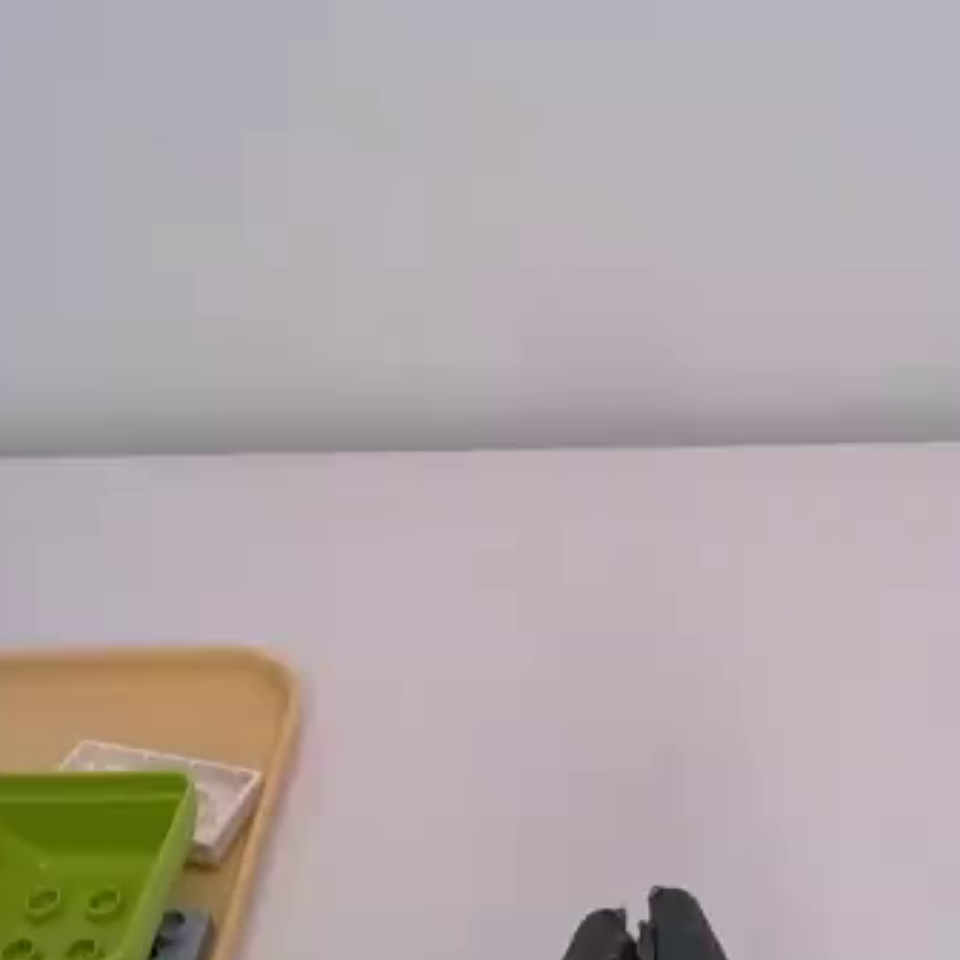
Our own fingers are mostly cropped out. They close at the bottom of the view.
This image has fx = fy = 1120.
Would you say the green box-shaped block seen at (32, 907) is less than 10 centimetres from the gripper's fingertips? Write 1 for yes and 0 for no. 0
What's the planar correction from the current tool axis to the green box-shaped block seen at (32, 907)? left by 15.5 centimetres; down by 13.4 centimetres
